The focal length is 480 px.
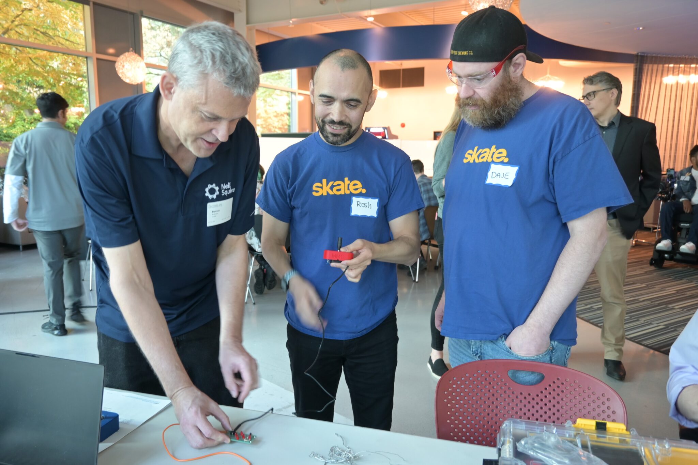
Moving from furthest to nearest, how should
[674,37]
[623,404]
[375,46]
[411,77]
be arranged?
[411,77] > [375,46] > [674,37] > [623,404]

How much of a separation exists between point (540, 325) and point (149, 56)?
9.40 m

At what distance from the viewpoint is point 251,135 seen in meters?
1.51

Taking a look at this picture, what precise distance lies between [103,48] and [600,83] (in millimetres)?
7913

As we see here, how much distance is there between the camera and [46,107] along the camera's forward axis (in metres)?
3.76

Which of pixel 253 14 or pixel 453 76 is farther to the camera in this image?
pixel 253 14

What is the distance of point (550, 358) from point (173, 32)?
992cm

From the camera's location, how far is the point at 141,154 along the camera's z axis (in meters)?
1.24

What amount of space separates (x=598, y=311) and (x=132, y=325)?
440cm

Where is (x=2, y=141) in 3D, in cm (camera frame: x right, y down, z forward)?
(-498, -131, 697)

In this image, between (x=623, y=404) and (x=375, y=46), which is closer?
(x=623, y=404)

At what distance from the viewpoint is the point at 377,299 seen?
1.70 meters

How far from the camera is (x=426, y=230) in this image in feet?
18.0

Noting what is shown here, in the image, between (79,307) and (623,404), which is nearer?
(623,404)

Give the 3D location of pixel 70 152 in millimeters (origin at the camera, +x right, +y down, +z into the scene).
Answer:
(-2206, -632, 3840)

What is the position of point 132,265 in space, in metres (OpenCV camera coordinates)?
(-0.55, 0.08, 1.22)

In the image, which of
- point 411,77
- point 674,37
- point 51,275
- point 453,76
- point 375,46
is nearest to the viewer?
point 453,76

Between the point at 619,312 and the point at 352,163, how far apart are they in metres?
2.37

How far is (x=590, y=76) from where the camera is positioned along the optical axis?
313cm

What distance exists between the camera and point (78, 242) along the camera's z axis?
3832 mm

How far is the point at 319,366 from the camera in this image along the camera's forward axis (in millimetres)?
1699

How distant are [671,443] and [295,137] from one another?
18.4 feet

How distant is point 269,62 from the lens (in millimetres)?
9781
